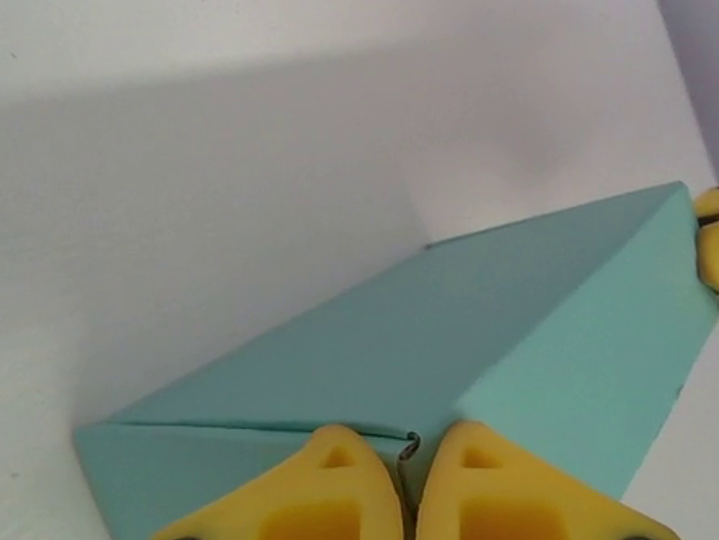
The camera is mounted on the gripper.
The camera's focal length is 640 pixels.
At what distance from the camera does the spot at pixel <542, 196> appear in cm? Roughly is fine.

33

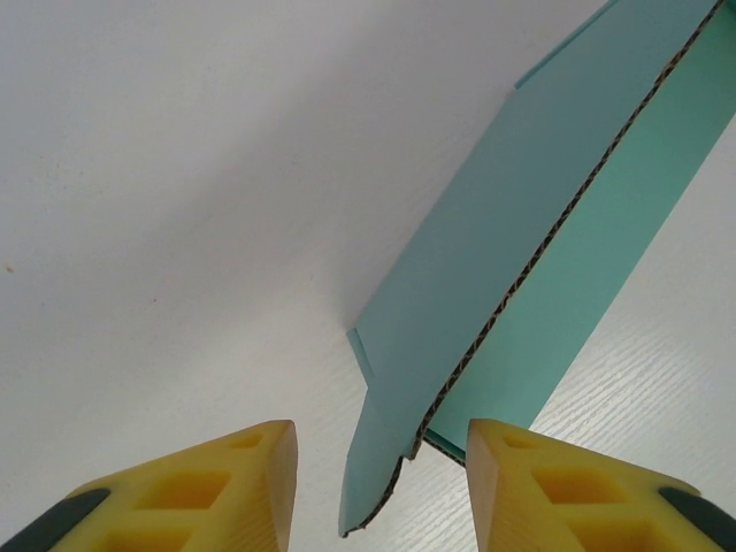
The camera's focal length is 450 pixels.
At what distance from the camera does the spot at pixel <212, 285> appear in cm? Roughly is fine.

22

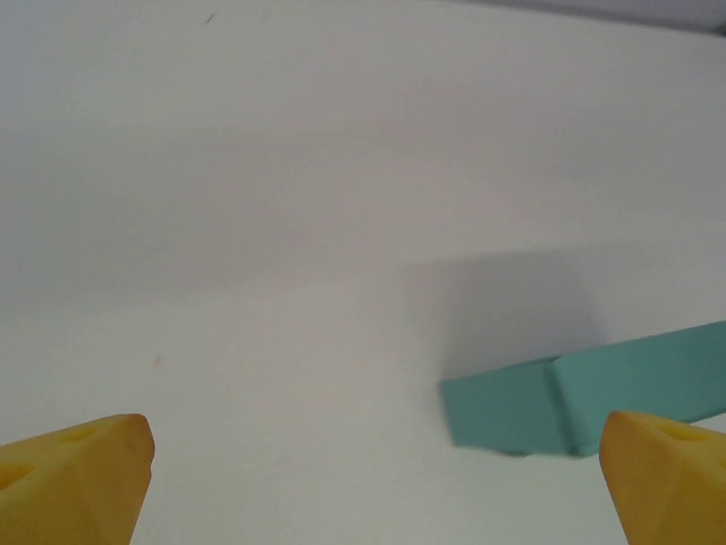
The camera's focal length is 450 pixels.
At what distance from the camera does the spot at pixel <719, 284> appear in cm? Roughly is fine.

41

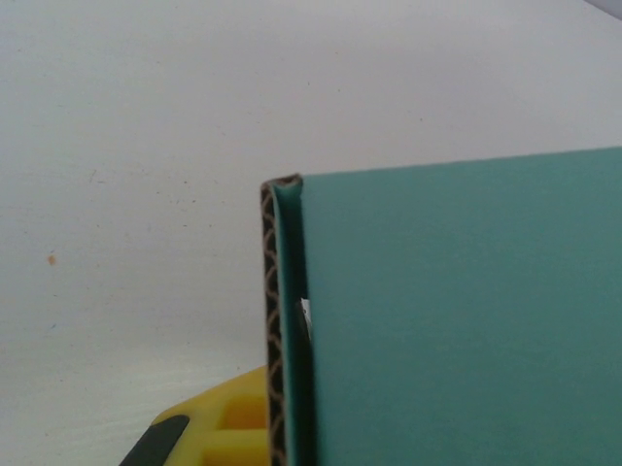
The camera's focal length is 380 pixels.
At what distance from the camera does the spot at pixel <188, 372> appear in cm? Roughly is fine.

15

